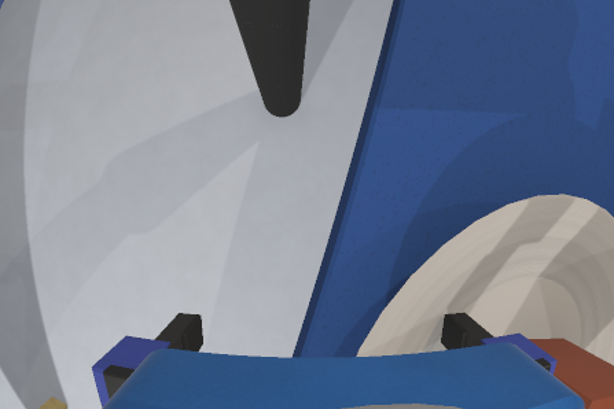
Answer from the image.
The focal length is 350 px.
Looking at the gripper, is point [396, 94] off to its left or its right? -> My answer: right.
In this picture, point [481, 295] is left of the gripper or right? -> It's right for point [481, 295].
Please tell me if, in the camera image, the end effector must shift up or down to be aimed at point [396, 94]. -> It's up.
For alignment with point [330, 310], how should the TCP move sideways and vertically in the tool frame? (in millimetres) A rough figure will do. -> Jog 3 millimetres right and 8 millimetres up.
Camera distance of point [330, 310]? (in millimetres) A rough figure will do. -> Roughly 148 millimetres.
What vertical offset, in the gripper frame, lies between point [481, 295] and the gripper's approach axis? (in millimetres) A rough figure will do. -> Point [481, 295] is 11 millimetres up.
